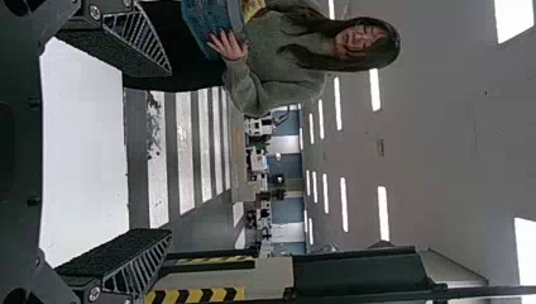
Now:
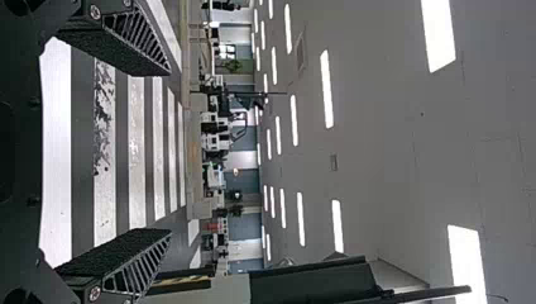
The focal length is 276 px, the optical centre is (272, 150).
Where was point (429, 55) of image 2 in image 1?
[498, 22]
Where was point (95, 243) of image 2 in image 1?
[149, 222]
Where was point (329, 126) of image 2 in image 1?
[375, 108]
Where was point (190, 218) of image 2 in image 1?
[234, 201]
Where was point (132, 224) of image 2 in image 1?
[182, 206]
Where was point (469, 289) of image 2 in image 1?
out of view
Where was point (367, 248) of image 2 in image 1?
[416, 239]
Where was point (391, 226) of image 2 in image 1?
[444, 215]
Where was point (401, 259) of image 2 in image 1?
[455, 251]
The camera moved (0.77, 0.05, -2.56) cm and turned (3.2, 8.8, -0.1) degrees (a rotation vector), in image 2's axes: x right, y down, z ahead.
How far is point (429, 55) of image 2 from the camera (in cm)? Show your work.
Same point in image 1: (498, 22)
Lens distortion: small
Without the rotation = (498, 22) rotated by (-3.2, -8.8, 0.1) degrees = (431, 52)
Parallax in y = 52 - 55 = -3 px, too small to triangulate
Estimated depth ≈ 218.9 cm
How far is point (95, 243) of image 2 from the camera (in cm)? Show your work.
Same point in image 1: (149, 222)
Lens distortion: small
Without the rotation = (149, 222) rotated by (-3.2, -8.8, 0.1) degrees = (91, 246)
Parallax in x = 91 - 95 = -4 px, too small to triangulate
Estimated depth ≈ 217.1 cm
